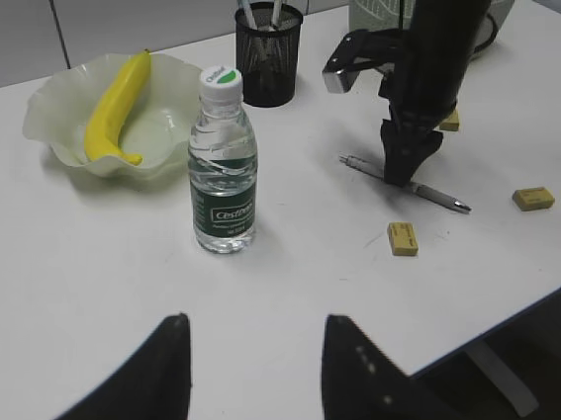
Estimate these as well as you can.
How far off is the cap from whoever took this picture? Round it. Say it as you would aloud.
fourteen inches
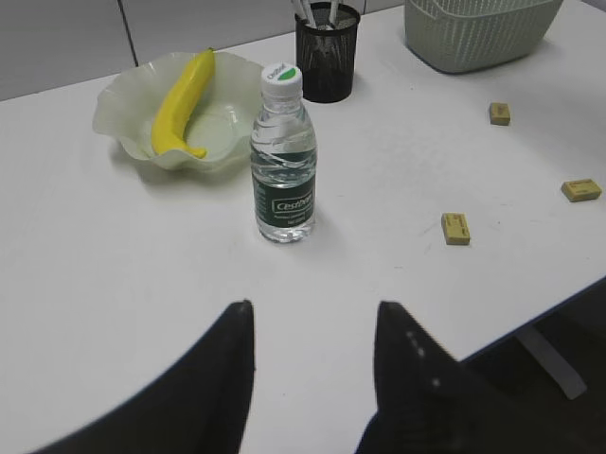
How far off is the bottle from whoever took this picture? Round it. Say it as you would aloud.
fifteen inches
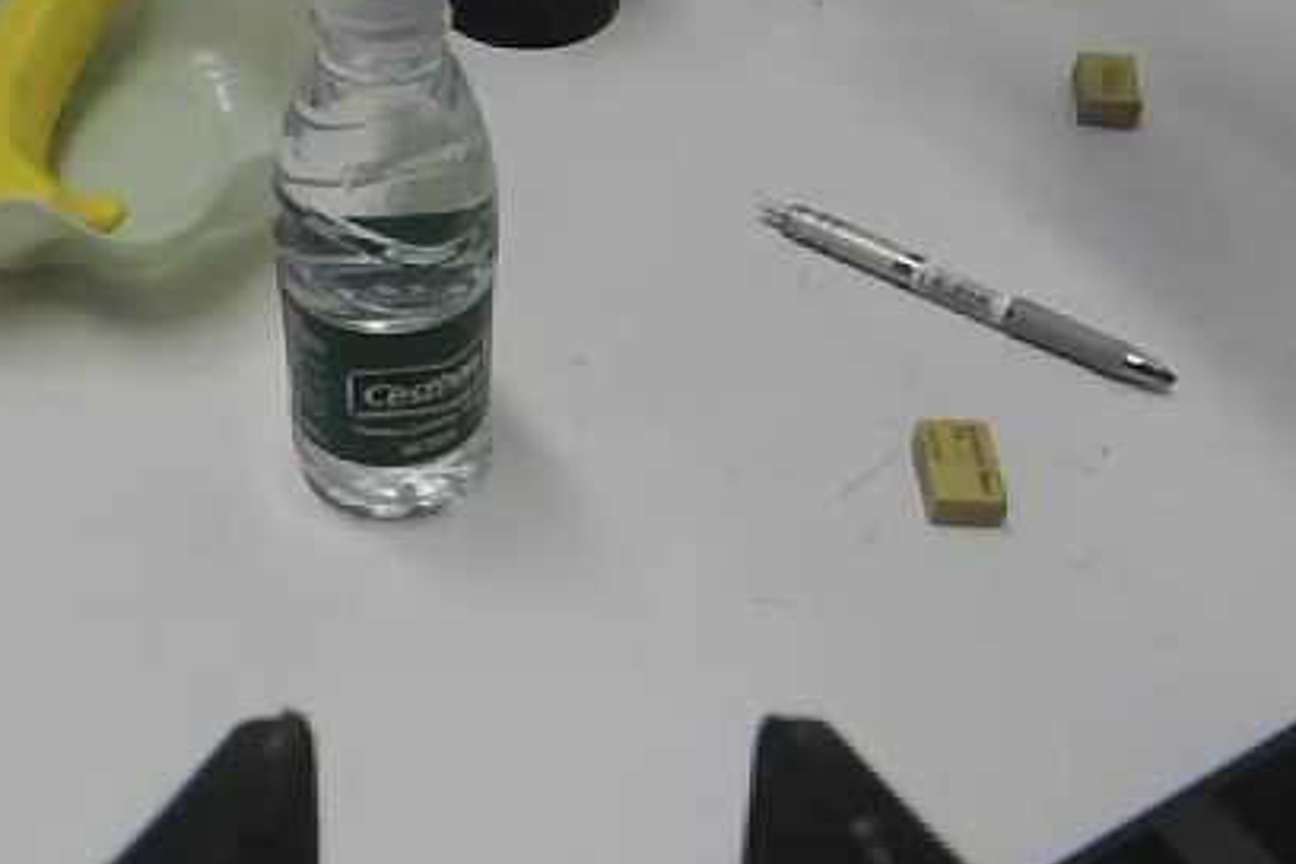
How far off is the banana from whoever took this picture? Round it. Say it as you would aloud.
twenty-two inches
